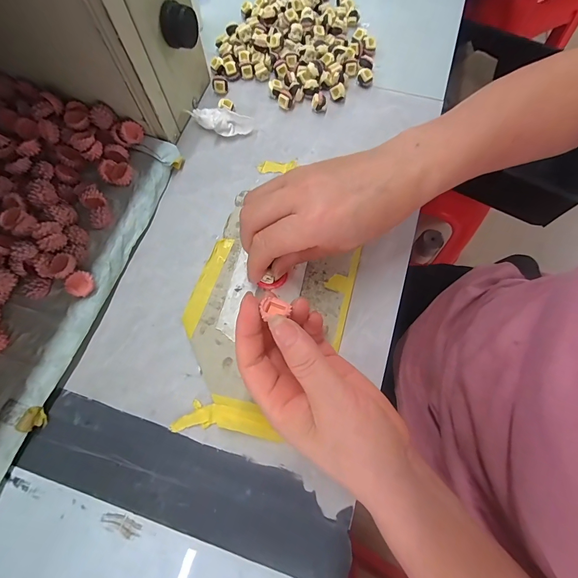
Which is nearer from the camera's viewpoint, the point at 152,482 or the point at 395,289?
the point at 152,482

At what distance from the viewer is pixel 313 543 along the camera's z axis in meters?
0.211

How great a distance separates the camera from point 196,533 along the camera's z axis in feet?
0.706

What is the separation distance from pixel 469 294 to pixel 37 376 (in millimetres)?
441

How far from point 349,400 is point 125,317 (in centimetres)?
19.5

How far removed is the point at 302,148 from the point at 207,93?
0.129 m

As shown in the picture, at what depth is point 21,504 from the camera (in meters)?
0.221

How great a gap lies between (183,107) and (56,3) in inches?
4.78

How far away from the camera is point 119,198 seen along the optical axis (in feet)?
0.969

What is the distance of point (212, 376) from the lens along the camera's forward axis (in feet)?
0.814

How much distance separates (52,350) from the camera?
0.814 ft

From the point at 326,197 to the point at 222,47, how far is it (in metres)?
0.280

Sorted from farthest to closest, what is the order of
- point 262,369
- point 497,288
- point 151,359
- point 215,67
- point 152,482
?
point 497,288
point 215,67
point 151,359
point 152,482
point 262,369

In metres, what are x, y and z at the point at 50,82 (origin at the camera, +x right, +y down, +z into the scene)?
(-0.212, -0.184, 0.289)

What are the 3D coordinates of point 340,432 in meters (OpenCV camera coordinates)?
(0.028, 0.079, 0.180)

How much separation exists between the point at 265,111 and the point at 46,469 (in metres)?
0.368

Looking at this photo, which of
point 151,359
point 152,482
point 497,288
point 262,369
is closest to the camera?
point 262,369

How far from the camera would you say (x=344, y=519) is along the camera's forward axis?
0.218 m

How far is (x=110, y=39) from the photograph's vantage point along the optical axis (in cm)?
23.0

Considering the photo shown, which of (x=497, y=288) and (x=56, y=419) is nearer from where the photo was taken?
(x=56, y=419)

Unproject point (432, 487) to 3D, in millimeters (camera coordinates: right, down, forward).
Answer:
(89, 123, 202)

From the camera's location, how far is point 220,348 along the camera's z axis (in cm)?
25.6
